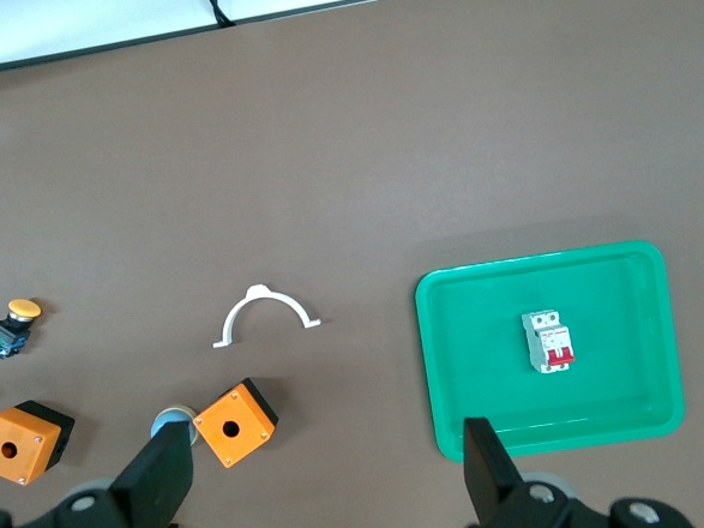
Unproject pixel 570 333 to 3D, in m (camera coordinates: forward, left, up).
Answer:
(0.639, -0.303, -0.096)

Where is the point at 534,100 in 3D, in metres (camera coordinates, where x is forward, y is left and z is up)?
(0.633, -0.252, 0.227)

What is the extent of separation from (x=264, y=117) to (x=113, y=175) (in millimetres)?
233

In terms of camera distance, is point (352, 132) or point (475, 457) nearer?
point (475, 457)

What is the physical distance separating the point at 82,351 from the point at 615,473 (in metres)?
0.78

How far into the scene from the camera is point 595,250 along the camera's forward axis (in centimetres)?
61.2

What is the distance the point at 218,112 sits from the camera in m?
0.65

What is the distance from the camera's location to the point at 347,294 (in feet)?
2.14

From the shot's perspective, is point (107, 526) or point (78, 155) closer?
point (107, 526)

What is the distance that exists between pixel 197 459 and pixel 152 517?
610 millimetres

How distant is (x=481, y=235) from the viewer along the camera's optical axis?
642 millimetres

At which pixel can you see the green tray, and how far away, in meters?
(451, 366), 0.648 meters

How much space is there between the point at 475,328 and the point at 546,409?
15.1 cm

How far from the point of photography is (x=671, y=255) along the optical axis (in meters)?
0.63

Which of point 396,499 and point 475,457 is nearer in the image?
point 475,457

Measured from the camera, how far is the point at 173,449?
0.14 meters

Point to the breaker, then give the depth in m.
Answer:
(548, 341), 0.578 m

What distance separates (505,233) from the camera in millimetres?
640

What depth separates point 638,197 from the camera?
630 mm
